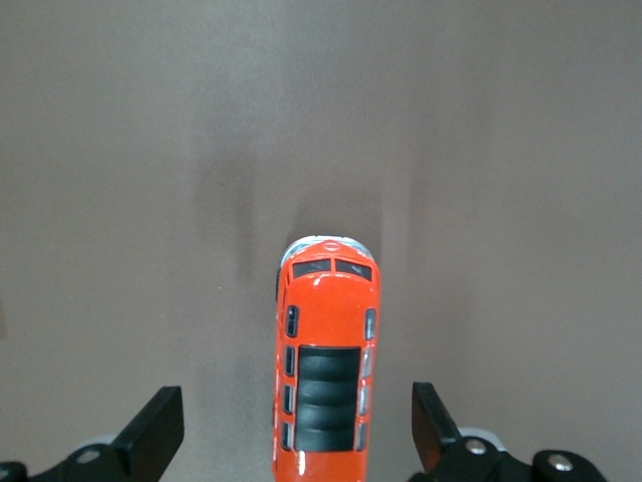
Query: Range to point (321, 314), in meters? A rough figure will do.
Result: 0.17 meters
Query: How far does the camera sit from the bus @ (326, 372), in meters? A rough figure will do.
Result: 0.17 meters
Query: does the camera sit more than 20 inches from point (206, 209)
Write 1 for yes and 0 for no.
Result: 0
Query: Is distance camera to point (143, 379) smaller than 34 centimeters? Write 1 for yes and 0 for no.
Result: 1
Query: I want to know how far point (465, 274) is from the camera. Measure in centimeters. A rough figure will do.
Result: 22 centimeters
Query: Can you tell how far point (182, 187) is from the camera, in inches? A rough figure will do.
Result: 8 inches
